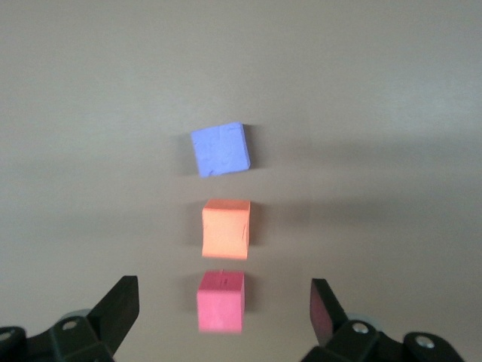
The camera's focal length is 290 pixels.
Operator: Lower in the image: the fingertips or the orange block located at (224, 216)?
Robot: the fingertips
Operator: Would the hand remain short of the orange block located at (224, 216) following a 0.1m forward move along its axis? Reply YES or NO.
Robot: YES
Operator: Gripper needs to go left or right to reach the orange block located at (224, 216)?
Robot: left
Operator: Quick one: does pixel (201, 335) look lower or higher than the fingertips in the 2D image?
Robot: lower
